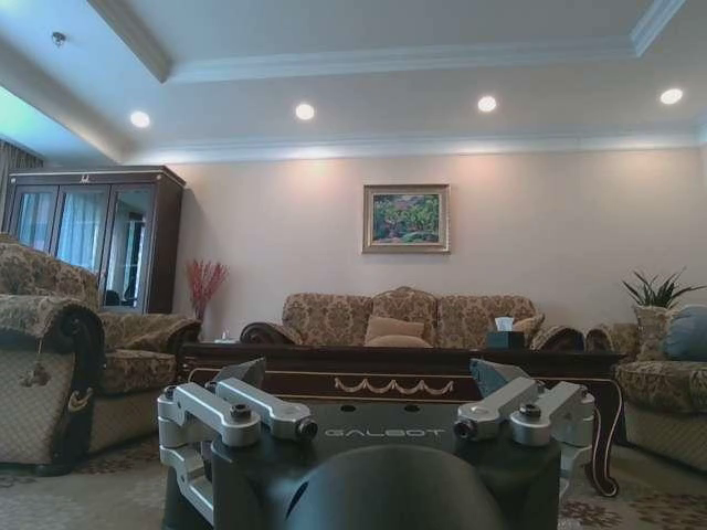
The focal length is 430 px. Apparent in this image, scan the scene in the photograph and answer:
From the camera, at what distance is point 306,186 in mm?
4181

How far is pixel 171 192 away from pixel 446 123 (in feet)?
8.668

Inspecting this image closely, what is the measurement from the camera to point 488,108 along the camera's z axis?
3649 millimetres

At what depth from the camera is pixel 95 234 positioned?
3904 mm

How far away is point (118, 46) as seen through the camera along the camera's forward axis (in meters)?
3.006

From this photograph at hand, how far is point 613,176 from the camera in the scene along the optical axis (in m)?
3.856

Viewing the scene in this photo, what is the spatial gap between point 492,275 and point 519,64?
5.570ft

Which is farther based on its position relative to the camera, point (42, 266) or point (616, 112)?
point (616, 112)

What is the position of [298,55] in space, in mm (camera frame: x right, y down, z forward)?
(-369, -1604, 3244)

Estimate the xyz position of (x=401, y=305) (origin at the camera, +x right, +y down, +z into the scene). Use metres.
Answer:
(0.443, 0.308, 3.579)

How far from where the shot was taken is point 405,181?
13.362 ft

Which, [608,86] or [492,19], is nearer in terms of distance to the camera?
[492,19]

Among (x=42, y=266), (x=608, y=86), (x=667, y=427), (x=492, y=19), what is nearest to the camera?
(x=667, y=427)

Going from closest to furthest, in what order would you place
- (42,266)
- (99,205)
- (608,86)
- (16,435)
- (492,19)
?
(16,435) → (42,266) → (492,19) → (608,86) → (99,205)

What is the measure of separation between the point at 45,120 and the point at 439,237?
11.530ft

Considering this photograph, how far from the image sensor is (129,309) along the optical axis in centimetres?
378.2

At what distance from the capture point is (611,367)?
159.5cm

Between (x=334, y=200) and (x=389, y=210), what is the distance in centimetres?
53.6

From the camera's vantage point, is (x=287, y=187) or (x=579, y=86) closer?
(x=579, y=86)

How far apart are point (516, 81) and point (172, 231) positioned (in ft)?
10.675

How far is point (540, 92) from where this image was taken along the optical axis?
3416 mm

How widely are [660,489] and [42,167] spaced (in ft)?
18.120

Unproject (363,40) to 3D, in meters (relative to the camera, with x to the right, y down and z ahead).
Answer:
(0.116, -1.628, 3.066)
